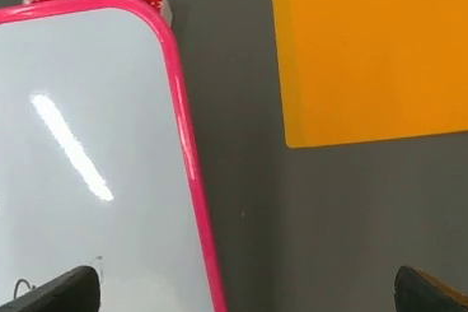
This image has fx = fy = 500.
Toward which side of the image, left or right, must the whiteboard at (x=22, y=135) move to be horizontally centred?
right
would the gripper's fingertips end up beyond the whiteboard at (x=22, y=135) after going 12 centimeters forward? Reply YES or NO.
YES
